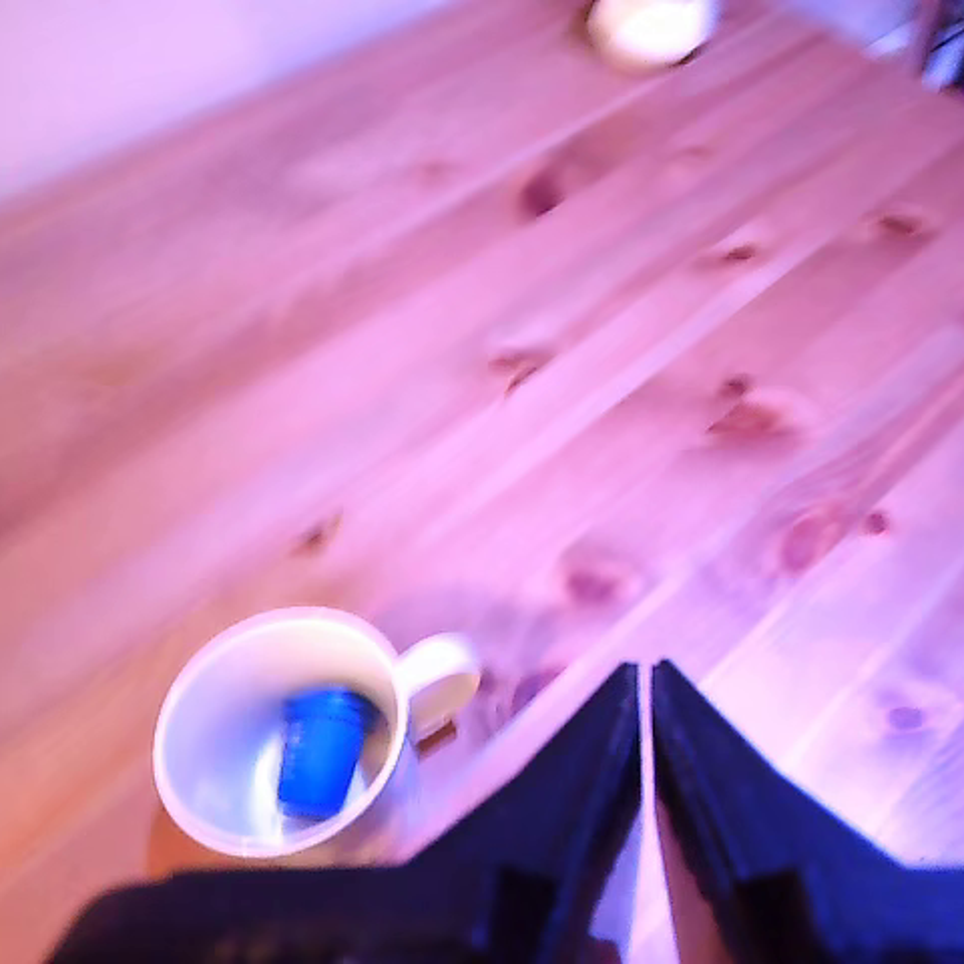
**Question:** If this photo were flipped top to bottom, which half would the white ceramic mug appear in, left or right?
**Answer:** left

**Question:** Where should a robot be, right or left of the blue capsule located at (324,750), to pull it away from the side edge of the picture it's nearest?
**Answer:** right

